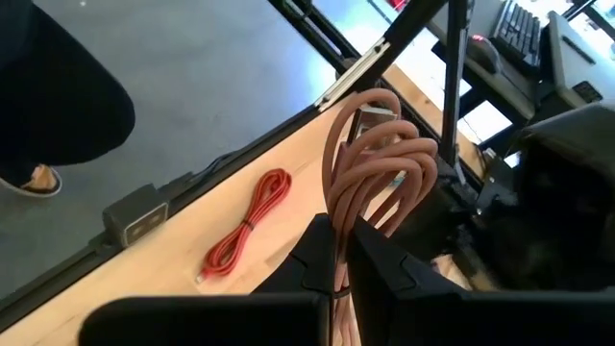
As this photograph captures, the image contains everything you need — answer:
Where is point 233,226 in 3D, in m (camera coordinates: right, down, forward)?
(-0.092, 0.061, 0.355)

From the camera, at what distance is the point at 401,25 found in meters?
0.470

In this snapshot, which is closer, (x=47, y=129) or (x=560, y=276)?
(x=560, y=276)

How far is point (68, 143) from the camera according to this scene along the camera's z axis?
2.131ft

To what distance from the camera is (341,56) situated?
580mm

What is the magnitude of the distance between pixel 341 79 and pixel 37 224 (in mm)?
980

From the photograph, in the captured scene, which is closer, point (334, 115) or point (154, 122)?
point (334, 115)

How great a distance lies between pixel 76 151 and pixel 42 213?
41.3 cm

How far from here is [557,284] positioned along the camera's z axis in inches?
5.06

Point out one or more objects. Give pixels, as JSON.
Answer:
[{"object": "red coiled cable", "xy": [245, 226]}]

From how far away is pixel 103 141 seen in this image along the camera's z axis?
67.2 cm

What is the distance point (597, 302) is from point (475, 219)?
142 millimetres

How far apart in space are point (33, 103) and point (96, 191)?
503 mm

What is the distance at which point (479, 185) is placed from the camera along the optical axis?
0.584m

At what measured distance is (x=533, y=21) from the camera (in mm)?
1028

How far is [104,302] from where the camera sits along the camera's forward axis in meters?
0.269

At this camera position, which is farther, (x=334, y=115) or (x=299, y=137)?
(x=334, y=115)

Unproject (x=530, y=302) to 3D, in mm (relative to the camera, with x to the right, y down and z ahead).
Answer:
(25, 15, 35)
